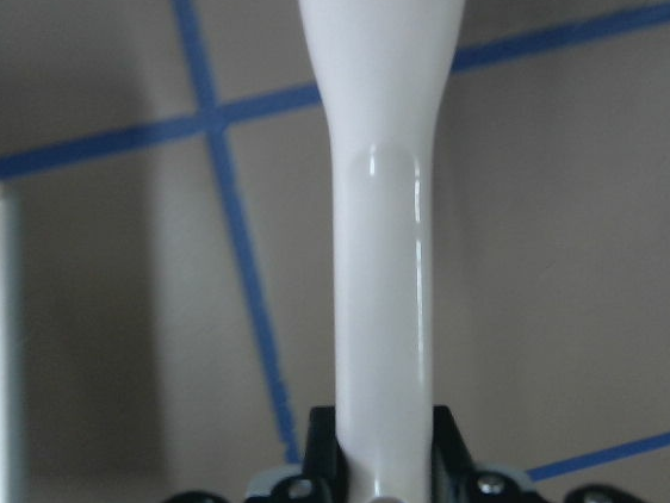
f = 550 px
pixel (329, 256) depth (millimeters)	274
Euclidean pixel (464, 134)–pixel (200, 175) (millimeters)	126
Euclidean distance pixel (279, 246) to pixel (647, 216) (millimeters)	191
estimated depth of pixel (576, 407) (millimeters)	317
est. distance pixel (329, 256) to pixel (576, 407) (millimeters)	172
measured depth of pixel (279, 246) (millimeters)	270
pixel (464, 134) distance to camera (millimeters)	261
pixel (47, 407) camera distance (millimeters)	285
